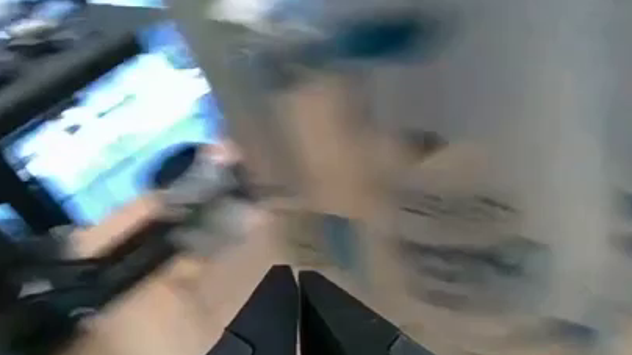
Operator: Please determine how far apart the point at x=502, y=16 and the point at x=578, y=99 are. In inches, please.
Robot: 1.1 inches
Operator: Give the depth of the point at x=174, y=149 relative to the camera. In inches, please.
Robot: 15.1 inches
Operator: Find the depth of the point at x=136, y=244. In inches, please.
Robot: 22.1 inches
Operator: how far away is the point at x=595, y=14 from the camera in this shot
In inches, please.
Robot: 4.5 inches
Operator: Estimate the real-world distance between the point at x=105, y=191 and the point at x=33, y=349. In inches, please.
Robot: 89.0 inches
